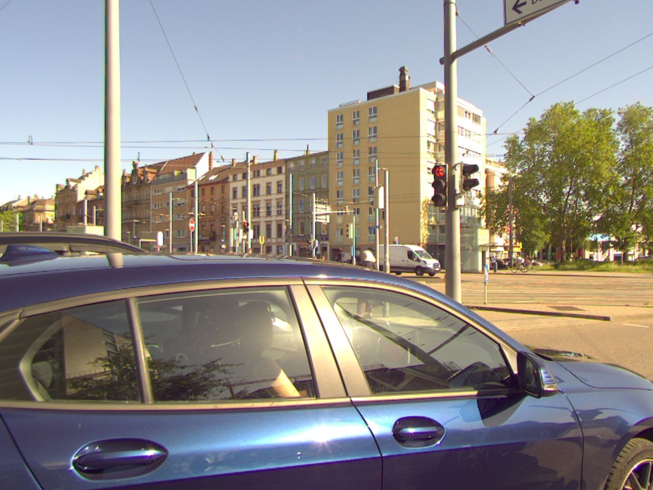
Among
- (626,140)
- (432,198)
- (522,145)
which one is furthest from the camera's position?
(522,145)

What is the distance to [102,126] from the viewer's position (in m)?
8.34

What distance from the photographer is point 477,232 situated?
169 feet

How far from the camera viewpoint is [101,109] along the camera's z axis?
853 centimetres

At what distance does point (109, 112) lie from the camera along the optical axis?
8431 mm

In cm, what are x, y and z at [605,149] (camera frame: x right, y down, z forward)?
(3093, -1018, 5881)

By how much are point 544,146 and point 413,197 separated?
1753cm

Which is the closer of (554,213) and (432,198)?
(432,198)

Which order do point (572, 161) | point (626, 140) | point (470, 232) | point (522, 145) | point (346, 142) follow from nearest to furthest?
1. point (470, 232)
2. point (572, 161)
3. point (626, 140)
4. point (522, 145)
5. point (346, 142)

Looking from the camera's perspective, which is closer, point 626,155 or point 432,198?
point 432,198

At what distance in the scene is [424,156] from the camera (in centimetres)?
6964

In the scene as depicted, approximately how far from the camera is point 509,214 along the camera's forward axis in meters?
65.5

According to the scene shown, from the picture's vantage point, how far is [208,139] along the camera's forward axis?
19.4 metres

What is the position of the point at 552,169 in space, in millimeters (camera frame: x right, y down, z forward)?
(26793, -8582, 62790)

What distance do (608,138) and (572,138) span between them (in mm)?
12482

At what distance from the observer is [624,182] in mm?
71827

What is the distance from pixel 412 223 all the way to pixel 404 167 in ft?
23.7

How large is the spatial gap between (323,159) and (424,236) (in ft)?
65.8

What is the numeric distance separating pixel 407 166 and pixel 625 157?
25600 millimetres

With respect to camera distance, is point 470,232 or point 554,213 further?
point 554,213

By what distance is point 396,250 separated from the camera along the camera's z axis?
42.7 metres

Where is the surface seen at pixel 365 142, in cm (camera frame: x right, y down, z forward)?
(545, -1388, 7377)

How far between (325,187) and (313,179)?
2831 millimetres
